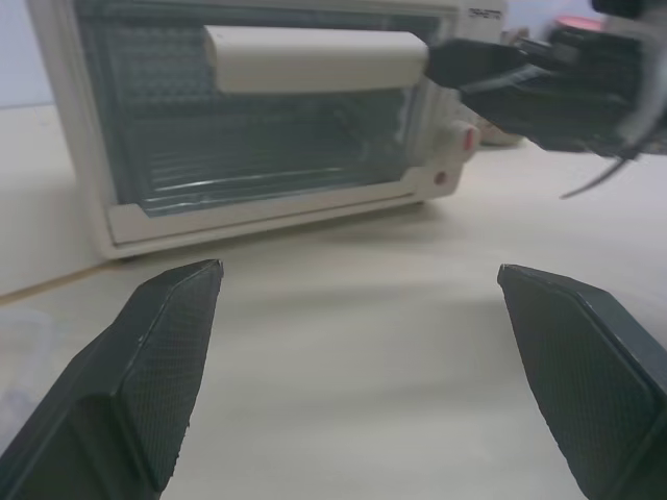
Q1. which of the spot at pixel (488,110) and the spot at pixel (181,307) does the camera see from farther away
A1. the spot at pixel (488,110)

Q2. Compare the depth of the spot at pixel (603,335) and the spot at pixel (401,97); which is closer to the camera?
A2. the spot at pixel (603,335)

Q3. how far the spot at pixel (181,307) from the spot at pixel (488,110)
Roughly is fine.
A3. 204 millimetres

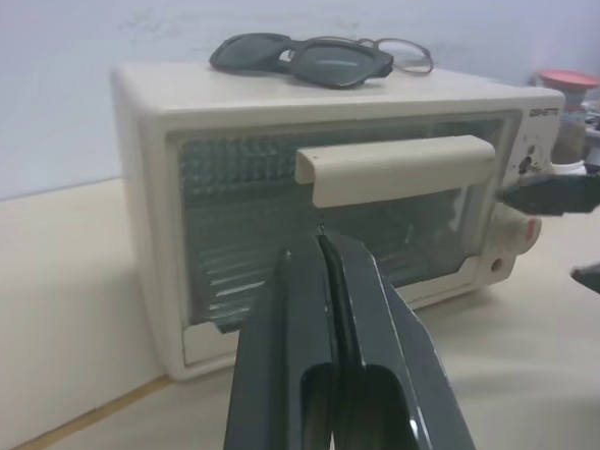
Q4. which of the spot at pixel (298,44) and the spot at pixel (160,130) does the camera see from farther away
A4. the spot at pixel (298,44)

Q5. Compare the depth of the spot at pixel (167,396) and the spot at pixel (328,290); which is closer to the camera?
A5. the spot at pixel (328,290)

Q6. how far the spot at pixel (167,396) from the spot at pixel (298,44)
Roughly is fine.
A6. 261 millimetres

